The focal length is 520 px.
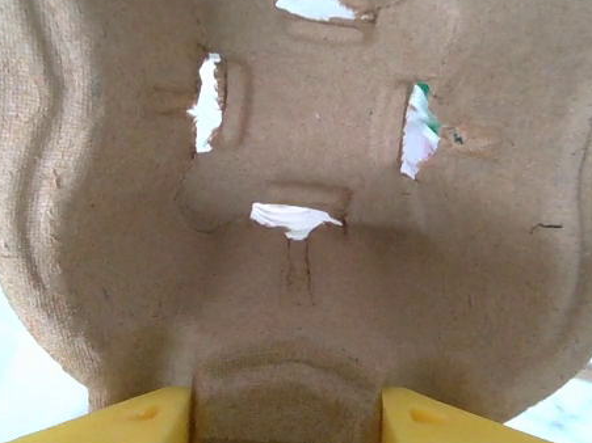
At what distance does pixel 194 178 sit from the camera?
0.348 feet

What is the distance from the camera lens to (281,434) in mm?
83

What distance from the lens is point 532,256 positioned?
8.8 centimetres

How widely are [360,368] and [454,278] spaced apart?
2.8 cm

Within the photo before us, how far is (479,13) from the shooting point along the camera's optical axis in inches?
3.29

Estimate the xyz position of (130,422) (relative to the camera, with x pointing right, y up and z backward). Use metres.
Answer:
(-0.024, -0.030, -0.076)

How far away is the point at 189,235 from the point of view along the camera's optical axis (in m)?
0.10

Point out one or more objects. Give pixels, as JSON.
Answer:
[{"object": "cup carrier", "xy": [319, 93]}]

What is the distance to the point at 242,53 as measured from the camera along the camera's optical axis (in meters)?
0.10

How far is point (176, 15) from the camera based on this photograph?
0.288ft

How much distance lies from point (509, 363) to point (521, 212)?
0.03 metres

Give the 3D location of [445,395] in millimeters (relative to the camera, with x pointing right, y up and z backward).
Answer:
(26, -31, -92)

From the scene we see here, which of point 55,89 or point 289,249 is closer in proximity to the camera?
point 55,89

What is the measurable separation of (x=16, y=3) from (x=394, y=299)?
78 mm

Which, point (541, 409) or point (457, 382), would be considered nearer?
point (457, 382)

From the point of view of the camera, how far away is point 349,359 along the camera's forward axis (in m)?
0.08

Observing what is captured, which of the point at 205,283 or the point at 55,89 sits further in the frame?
the point at 205,283

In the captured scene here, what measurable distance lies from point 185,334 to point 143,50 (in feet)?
0.16
